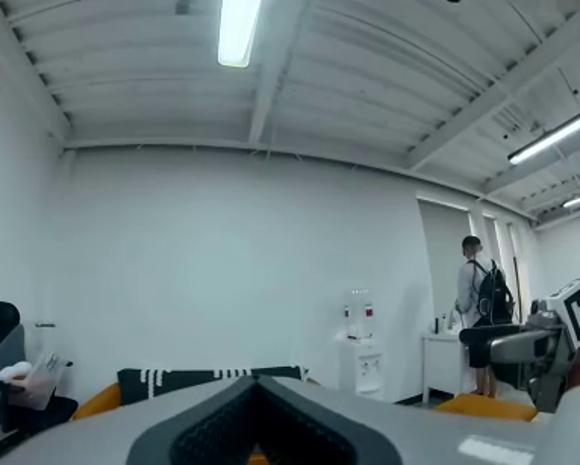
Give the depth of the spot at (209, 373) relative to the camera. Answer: Somewhere near 1539 mm.
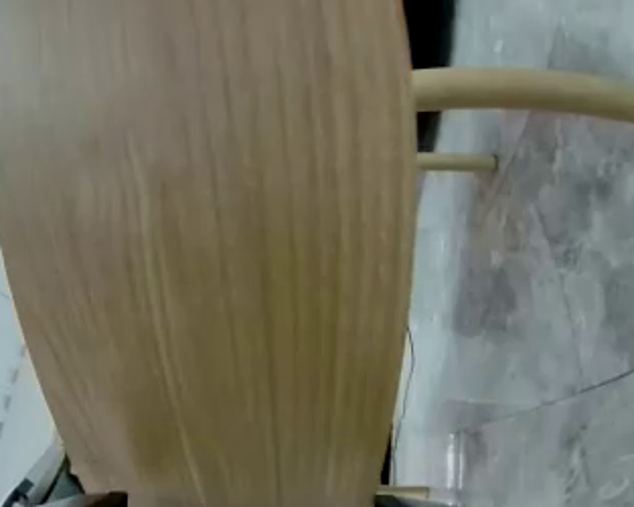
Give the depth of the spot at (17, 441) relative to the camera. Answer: Somewhere near 1373 mm.
